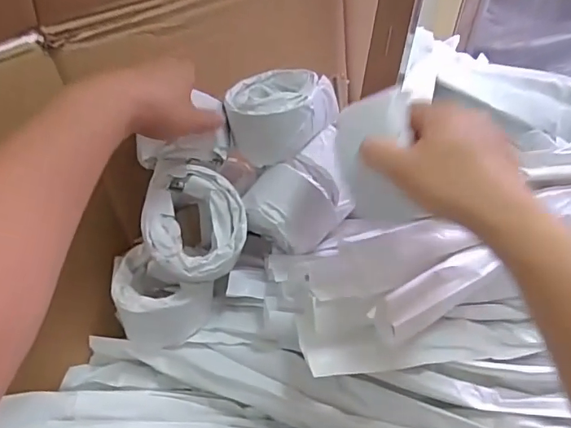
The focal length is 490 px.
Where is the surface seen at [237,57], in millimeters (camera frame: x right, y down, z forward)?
(-49, -160, 495)

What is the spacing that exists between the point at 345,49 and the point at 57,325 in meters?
0.53

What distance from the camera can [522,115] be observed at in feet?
2.68

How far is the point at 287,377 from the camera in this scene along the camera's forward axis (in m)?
0.41

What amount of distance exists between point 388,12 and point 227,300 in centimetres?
44.6

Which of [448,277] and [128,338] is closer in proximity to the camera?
[448,277]

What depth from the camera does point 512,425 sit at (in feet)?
1.20

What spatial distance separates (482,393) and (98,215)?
1.242 ft

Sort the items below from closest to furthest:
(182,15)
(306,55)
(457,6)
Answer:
1. (182,15)
2. (306,55)
3. (457,6)

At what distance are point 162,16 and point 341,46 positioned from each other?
313mm

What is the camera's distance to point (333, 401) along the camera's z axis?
40.2 centimetres

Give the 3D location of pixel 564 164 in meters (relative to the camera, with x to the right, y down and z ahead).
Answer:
(0.276, -0.049, 0.484)

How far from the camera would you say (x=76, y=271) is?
0.47 m

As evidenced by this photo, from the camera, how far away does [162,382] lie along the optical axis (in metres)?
0.46

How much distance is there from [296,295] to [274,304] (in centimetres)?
3.2

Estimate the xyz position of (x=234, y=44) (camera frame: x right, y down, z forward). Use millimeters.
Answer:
(-52, -173, 495)

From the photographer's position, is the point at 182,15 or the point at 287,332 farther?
the point at 182,15

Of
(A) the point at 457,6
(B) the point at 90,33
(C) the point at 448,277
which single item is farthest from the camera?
(A) the point at 457,6

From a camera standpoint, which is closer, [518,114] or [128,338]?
[128,338]

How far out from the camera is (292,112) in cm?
42.5

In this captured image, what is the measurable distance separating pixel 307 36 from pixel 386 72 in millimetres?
158

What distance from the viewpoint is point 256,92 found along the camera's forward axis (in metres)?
0.47

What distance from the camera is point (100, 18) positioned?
423mm
